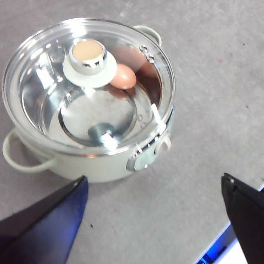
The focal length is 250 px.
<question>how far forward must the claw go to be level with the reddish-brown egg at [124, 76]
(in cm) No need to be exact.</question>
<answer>34 centimetres</answer>
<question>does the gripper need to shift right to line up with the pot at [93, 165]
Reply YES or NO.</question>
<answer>NO</answer>
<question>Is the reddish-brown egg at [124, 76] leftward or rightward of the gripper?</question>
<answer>left</answer>
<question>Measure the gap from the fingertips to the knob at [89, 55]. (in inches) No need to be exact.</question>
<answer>9 inches</answer>
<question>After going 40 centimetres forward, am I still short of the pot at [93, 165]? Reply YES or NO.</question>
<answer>NO</answer>
